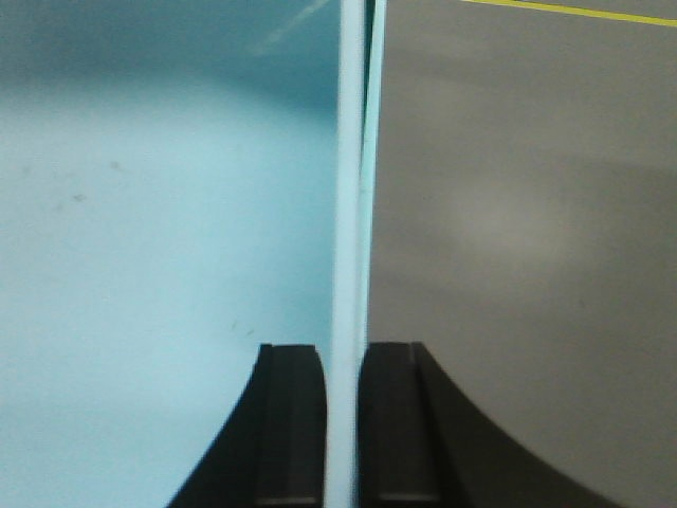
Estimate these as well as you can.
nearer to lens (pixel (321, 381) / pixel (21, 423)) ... pixel (321, 381)
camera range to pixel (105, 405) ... 19.9 cm
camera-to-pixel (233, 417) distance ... 9.0 cm
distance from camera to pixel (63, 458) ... 19.6 cm
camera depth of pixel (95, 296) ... 20.6 cm
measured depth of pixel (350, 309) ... 12.3 cm
